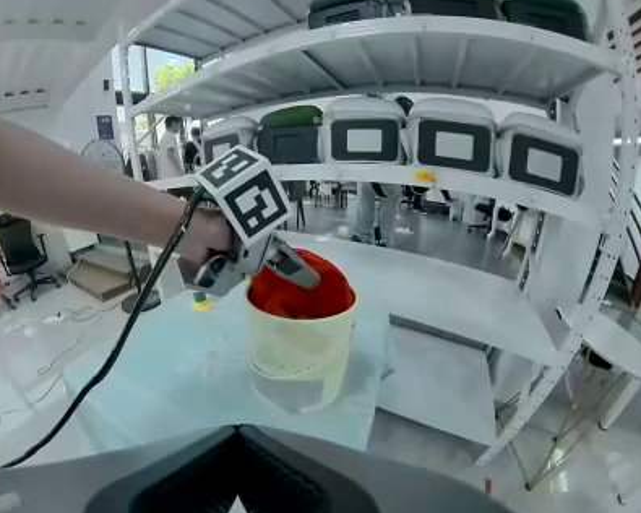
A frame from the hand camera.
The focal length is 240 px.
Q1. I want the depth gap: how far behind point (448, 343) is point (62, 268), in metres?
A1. 0.93

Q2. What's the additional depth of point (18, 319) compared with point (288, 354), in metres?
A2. 0.92

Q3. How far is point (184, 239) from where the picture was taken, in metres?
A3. 0.24

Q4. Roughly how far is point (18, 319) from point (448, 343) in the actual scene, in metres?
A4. 3.80

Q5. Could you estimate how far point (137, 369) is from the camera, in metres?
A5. 0.37

